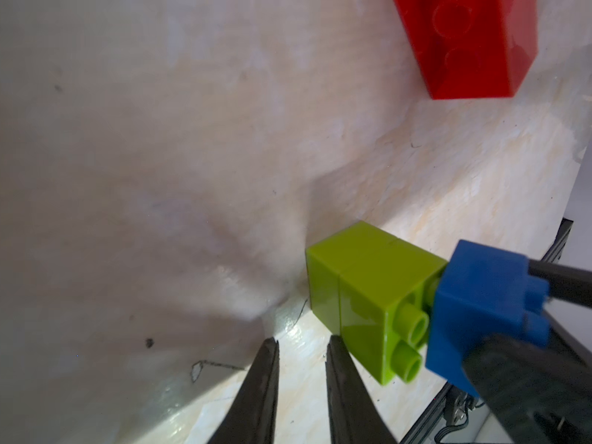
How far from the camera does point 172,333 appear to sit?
7.8cm

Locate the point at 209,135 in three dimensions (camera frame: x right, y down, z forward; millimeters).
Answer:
(-23, -22, 65)

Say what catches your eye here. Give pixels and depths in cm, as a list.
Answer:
- lime brick [365,281]: 7.9 cm
- blue brick [480,292]: 6.9 cm

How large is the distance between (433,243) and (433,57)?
0.338 feet

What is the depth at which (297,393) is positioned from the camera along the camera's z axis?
125 mm

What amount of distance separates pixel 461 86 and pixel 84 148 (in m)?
0.127

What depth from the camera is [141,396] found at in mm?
79

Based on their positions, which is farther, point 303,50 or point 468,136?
point 468,136

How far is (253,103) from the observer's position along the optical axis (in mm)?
69

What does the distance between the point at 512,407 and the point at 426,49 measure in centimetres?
11.3

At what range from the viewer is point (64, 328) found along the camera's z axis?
62 mm

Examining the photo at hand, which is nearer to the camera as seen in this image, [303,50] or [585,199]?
[303,50]

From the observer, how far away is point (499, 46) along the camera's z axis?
0.257 ft

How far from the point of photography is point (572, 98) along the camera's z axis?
236 millimetres

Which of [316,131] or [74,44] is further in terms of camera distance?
[316,131]

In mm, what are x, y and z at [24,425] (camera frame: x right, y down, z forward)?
(-66, 46, 64)

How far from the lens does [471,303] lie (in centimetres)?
6.7

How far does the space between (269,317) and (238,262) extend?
29 mm
